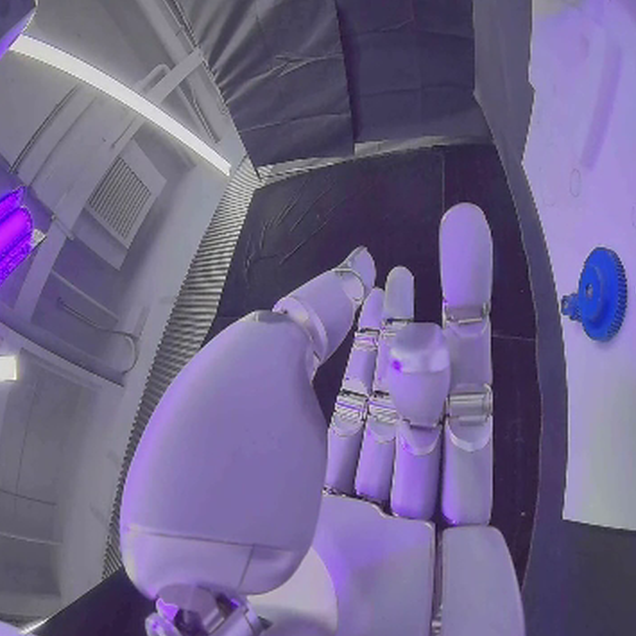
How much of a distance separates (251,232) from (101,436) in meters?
1.594

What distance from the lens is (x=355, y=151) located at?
3.913 ft

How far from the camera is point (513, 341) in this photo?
0.669 meters

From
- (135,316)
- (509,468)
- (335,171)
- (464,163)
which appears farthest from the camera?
(135,316)

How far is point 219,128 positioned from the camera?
201.4 cm

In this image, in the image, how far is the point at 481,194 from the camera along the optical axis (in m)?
0.859

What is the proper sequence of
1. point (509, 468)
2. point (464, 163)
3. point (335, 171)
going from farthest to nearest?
point (335, 171) > point (464, 163) > point (509, 468)

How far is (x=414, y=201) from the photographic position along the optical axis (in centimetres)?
94.8

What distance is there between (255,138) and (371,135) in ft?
1.958

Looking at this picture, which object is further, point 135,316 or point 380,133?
point 135,316

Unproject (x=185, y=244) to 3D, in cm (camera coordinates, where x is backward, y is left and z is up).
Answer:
(-174.3, 104.5, 49.2)

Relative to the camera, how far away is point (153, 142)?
64.79 inches

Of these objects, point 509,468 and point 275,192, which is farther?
point 275,192

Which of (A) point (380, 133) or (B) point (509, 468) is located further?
(A) point (380, 133)

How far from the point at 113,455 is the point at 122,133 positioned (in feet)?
6.198

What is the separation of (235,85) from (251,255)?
707mm

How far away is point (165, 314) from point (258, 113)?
1253 millimetres

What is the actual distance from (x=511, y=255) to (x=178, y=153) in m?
2.530

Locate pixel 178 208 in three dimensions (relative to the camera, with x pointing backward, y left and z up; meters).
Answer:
(-1.815, 1.178, 0.779)

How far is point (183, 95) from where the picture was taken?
2.042m

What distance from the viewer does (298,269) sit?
105.0 cm

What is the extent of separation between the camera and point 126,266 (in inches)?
59.34

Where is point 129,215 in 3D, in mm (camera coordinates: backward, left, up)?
(-1486, 1427, 673)
